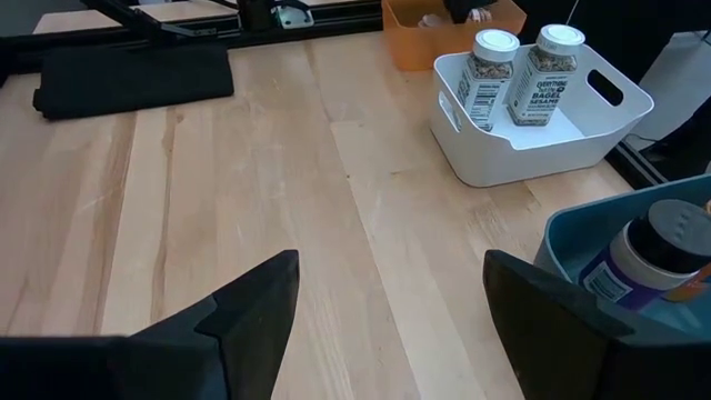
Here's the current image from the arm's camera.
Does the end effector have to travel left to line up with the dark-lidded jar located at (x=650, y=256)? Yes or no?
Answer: No
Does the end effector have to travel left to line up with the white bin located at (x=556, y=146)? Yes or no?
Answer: No
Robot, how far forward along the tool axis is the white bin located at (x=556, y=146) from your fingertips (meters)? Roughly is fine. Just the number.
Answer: 0.26
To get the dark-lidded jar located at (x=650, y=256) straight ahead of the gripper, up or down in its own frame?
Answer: down
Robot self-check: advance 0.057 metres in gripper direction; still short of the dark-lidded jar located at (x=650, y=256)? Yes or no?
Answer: Yes
